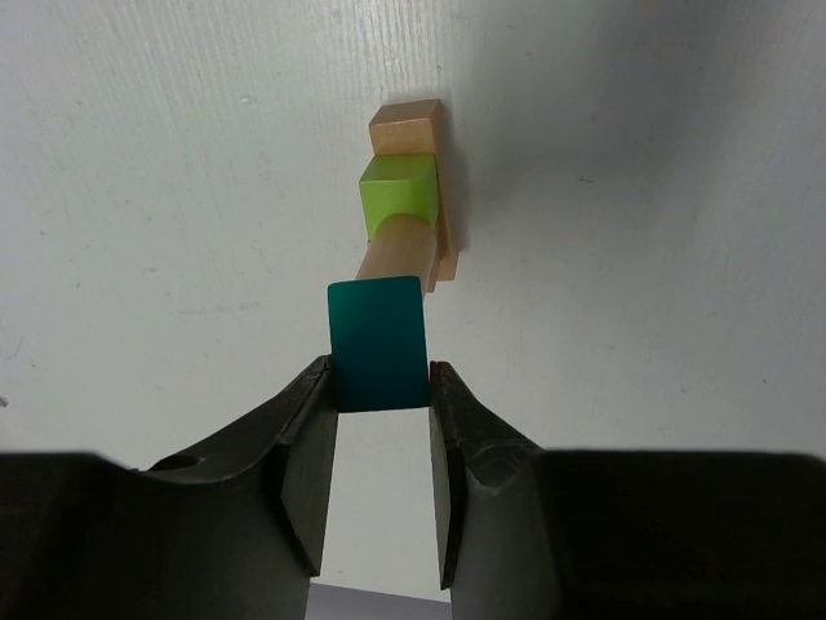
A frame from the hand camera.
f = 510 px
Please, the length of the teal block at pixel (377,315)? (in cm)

3.7 cm

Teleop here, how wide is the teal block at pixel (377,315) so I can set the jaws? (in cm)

2.6 cm

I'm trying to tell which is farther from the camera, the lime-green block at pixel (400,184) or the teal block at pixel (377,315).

the lime-green block

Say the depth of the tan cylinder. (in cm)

17.2 cm

